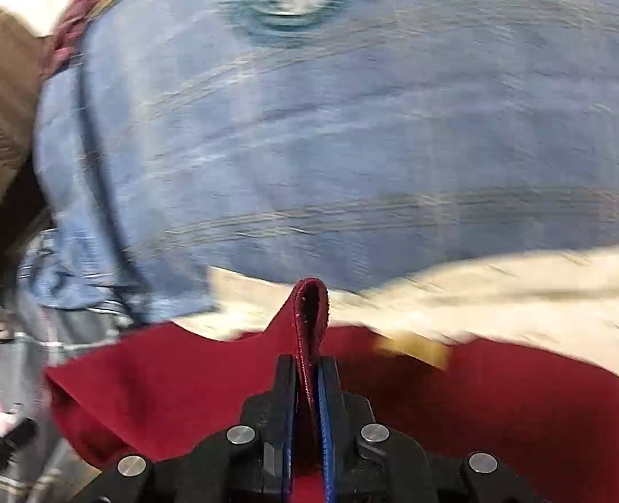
- the surface at (x=230, y=103) depth value: 31 centimeters
- dist the surface at (x=168, y=490) to the surface at (x=275, y=83): 30 centimeters
- closest between the surface at (x=168, y=490) and the surface at (x=46, y=317): The surface at (x=168, y=490)
- camera-to-surface at (x=451, y=228) distance: 27 centimeters
- closest between the surface at (x=202, y=175) and the surface at (x=415, y=180): The surface at (x=415, y=180)
